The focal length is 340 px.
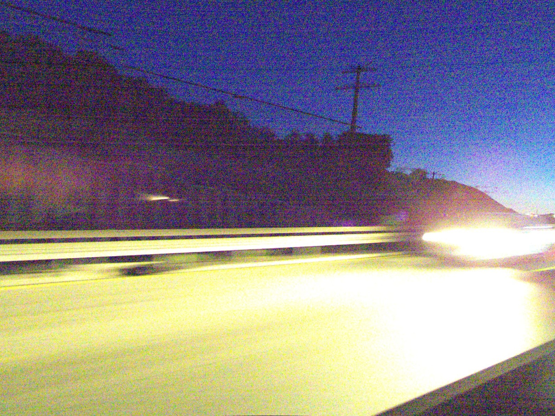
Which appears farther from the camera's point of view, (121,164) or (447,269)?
(121,164)

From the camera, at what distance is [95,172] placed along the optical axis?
46.8m

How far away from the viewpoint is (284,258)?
384 inches

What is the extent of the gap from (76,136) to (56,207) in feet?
66.1

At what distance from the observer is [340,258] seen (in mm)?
10360

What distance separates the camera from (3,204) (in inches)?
1605

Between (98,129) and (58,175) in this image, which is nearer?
(58,175)

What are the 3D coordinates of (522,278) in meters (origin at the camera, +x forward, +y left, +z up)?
(8.01, -5.67, -1.58)

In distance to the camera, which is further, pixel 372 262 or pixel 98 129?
pixel 98 129

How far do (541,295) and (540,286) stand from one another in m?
0.85

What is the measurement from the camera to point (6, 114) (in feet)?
180

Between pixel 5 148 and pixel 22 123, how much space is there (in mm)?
17508

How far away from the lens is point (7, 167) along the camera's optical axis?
41.5 metres

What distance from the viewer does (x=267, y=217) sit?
202 ft

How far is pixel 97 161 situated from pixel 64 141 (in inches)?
633

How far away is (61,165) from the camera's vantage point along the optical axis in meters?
44.2

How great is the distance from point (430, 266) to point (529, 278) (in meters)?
2.17

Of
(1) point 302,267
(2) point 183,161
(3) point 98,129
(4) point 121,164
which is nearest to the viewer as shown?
(1) point 302,267

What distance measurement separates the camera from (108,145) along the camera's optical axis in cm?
5799

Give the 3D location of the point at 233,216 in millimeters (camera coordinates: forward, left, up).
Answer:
(57556, 7454, -1316)

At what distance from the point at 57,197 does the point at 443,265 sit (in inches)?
1886

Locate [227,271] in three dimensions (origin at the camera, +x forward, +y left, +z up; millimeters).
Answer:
(8013, 1175, -1440)

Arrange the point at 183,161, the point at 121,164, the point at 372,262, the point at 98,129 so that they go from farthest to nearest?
1. the point at 183,161
2. the point at 98,129
3. the point at 121,164
4. the point at 372,262
